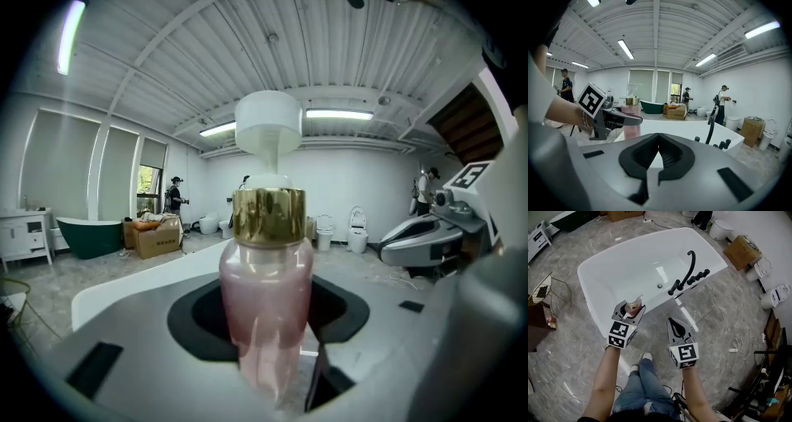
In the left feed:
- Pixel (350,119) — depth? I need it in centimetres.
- 204.5 centimetres or so.
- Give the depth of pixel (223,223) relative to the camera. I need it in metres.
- Close to 2.999 metres.
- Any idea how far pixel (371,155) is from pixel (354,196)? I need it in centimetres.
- Around 121.7 centimetres.
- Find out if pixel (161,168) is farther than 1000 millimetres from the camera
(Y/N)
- Y.
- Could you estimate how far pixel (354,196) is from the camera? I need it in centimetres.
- Approximately 265.5 centimetres.
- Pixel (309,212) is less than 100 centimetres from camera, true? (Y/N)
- N.
